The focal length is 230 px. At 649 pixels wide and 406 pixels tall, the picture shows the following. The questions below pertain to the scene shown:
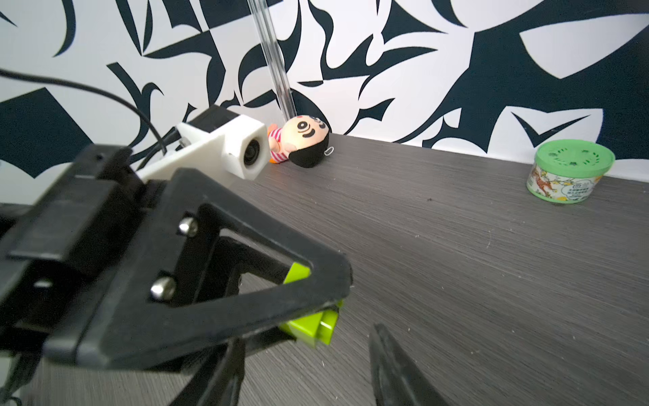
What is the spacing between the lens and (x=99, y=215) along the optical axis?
70mm

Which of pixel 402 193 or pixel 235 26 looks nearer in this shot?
pixel 402 193

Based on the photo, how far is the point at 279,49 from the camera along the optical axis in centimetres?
64.8

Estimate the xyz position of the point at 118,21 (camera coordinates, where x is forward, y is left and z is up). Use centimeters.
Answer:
(43.2, 37.0, 32.6)

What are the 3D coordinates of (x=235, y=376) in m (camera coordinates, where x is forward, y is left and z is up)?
(0.075, 0.026, -0.053)

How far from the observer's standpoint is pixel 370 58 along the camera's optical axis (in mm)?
486

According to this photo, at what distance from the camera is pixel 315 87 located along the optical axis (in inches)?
24.90

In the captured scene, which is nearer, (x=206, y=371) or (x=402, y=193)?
(x=206, y=371)

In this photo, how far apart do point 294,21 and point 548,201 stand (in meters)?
0.610

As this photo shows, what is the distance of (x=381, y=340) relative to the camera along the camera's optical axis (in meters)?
0.080

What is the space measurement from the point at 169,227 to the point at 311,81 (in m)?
0.643

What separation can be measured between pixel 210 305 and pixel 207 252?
0.026 metres

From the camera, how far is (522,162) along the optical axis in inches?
14.63

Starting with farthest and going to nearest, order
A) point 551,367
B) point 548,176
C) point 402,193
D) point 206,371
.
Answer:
point 402,193
point 548,176
point 551,367
point 206,371

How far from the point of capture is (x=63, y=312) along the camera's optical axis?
6.6 centimetres

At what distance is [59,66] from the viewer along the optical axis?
39.7 cm

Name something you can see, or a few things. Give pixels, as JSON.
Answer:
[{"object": "lime brick", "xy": [316, 326]}]

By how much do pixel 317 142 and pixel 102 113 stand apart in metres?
0.432
